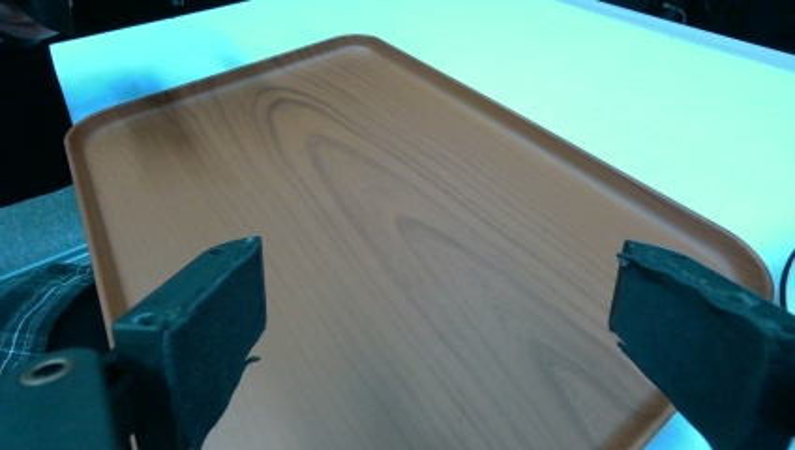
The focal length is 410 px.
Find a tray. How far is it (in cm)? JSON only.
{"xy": [375, 233], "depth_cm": 22.6}
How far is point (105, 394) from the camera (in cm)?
5.2
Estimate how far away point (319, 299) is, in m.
0.20
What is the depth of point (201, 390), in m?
0.07
